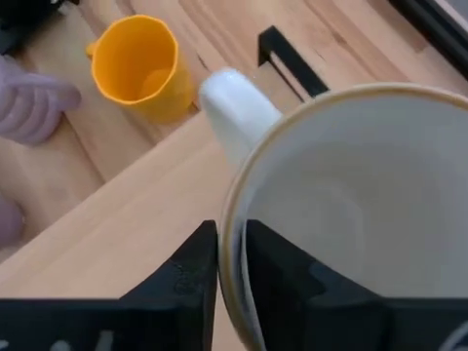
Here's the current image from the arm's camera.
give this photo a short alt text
gripper at the rim of a white cup above a wooden table
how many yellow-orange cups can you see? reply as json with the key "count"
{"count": 1}
Next target the white mug near x=363, y=204: what gripper-frame move gets the fingertips there?
right: 49 mm / up: 5 mm / forward: 12 mm
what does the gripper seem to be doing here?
gripping a white cup by its rim
